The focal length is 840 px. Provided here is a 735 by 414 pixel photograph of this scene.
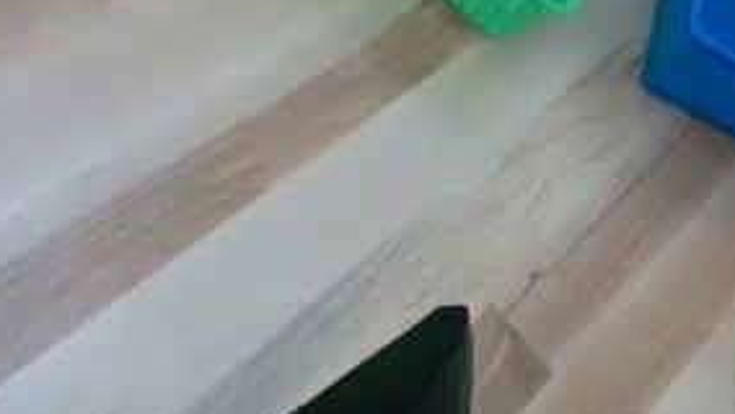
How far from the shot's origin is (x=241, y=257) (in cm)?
32.6

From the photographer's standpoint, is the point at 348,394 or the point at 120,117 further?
the point at 120,117

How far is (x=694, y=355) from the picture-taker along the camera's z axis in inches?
14.50

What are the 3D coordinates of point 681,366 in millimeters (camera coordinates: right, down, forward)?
(143, 73, 365)

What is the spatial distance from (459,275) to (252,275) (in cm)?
8.3

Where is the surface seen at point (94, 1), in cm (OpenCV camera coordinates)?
(-10.0, -7.8, 34.0)

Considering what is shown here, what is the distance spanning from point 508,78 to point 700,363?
160 millimetres

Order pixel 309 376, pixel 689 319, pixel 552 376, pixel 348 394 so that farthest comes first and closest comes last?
pixel 689 319
pixel 552 376
pixel 309 376
pixel 348 394

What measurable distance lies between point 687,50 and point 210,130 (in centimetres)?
20.4

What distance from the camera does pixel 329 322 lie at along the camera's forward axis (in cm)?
32.7

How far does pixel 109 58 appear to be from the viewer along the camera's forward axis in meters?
0.335

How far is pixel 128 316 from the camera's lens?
309mm

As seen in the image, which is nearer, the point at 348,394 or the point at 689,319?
the point at 348,394

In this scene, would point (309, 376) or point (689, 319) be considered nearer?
point (309, 376)

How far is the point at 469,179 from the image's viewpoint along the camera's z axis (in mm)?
363

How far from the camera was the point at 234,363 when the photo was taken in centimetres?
31.3

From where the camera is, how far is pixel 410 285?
0.341 m

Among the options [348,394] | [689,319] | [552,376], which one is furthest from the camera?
[689,319]

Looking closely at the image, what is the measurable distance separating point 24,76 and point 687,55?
26.5 centimetres

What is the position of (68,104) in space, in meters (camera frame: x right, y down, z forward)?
(-0.104, -0.037, 0.326)

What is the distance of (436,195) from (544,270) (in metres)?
0.058

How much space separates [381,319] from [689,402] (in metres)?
0.148

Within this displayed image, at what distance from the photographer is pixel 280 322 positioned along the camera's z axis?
1.056 feet
